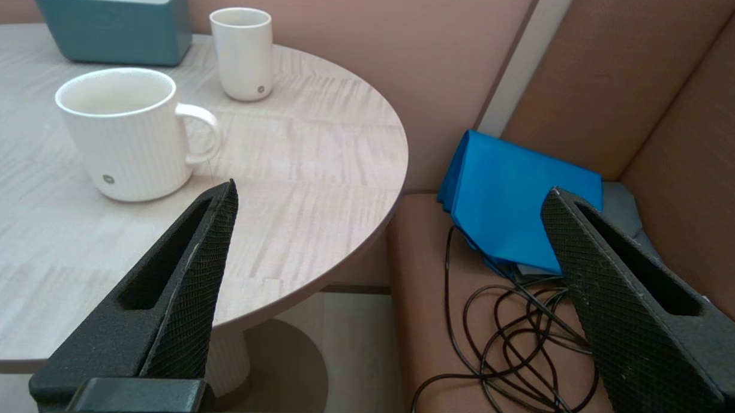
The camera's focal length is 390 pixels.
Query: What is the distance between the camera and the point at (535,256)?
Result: Its depth is about 67.3cm.
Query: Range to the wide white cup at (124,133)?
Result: It's 30.6cm away.
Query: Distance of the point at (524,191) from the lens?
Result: Close to 70.5cm.
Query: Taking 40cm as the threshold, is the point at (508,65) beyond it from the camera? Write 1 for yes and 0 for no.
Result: 1
